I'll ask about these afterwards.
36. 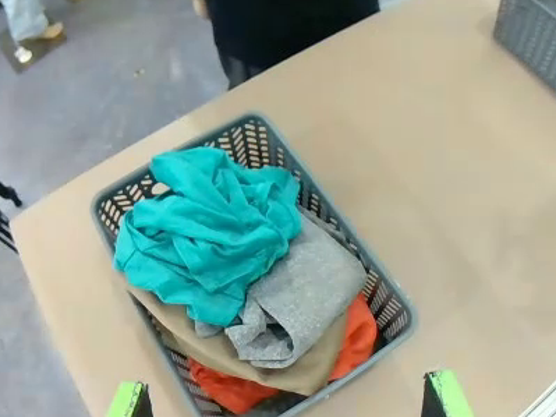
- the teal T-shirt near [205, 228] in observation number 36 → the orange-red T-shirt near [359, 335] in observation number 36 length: 19.3cm
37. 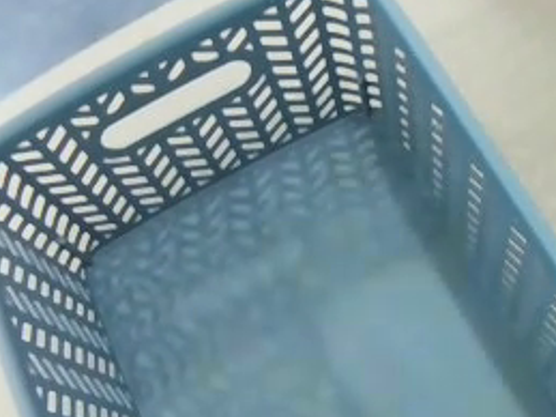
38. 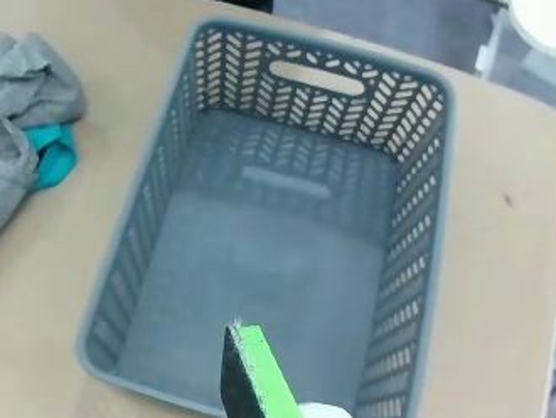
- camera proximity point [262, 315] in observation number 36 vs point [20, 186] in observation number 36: point [262, 315] in observation number 36
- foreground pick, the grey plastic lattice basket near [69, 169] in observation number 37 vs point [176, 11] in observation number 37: the grey plastic lattice basket near [69, 169] in observation number 37
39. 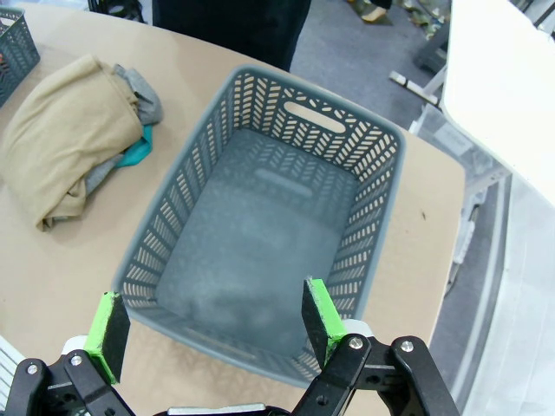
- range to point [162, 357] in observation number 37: 42.7cm
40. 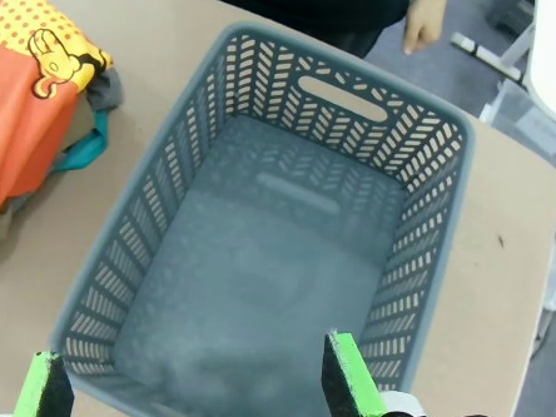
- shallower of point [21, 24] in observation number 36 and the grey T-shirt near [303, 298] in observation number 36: the grey T-shirt near [303, 298] in observation number 36
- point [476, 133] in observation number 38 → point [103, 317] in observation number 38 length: 41.7cm
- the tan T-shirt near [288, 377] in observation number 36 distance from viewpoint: 43.0cm
